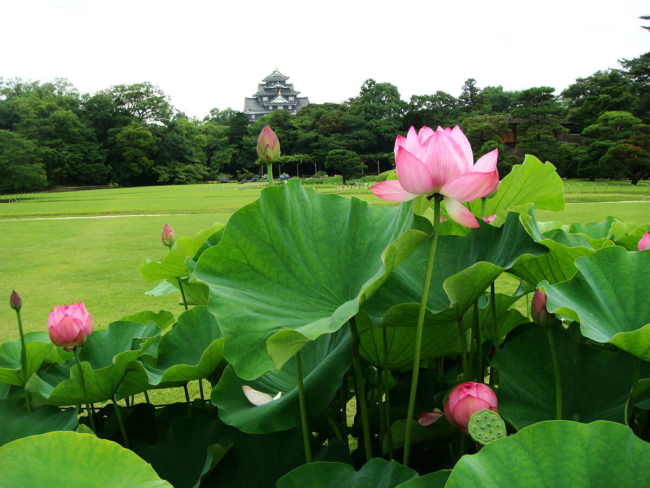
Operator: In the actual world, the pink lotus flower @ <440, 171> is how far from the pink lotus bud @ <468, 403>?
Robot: Looks like 0.38m.
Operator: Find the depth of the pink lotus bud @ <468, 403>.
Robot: Looks like 1.03m.
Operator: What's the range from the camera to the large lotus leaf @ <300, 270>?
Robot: Estimated at 1.37m.
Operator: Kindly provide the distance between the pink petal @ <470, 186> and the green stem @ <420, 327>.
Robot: Roughly 0.25m.
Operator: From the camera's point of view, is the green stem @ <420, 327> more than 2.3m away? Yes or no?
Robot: No.
